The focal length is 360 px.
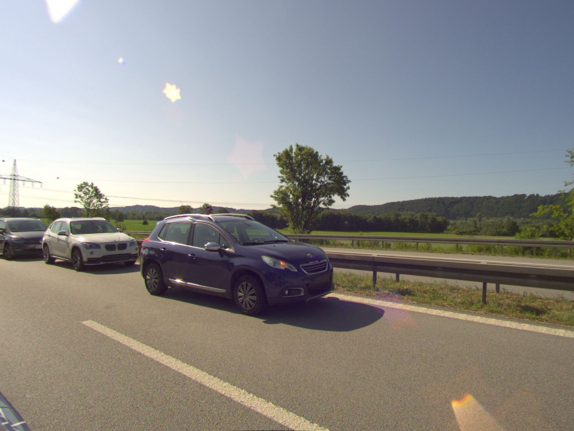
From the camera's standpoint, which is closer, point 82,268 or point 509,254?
point 82,268

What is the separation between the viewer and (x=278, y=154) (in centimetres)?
3204

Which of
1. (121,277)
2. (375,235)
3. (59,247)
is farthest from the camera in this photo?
(375,235)

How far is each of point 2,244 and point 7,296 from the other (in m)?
9.15

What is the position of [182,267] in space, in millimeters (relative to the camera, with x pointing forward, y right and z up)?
(6288, -1861, -886)

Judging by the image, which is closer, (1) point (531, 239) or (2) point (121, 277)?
(2) point (121, 277)

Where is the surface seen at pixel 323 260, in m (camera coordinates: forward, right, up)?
(5.80, 0.59, -0.71)

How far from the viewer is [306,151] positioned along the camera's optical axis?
29.9 m

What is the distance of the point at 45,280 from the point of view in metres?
8.72

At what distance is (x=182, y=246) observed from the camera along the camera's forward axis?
6.33 m

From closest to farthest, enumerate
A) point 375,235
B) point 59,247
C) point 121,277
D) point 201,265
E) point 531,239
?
point 201,265, point 121,277, point 59,247, point 531,239, point 375,235

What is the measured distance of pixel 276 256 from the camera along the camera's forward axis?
17.4 ft

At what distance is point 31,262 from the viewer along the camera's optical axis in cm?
1292

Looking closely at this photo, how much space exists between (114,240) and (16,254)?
19.1 ft

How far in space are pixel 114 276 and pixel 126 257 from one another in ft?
5.50

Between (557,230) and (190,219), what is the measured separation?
2142cm

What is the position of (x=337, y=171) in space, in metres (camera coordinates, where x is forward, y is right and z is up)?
(31.35, 4.39, 3.73)

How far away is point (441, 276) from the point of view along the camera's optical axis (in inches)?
244

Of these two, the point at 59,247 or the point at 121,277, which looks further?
the point at 59,247

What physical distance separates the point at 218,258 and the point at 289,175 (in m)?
24.8

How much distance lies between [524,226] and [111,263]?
20013mm

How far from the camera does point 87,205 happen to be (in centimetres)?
6210

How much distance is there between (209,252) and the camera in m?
5.93
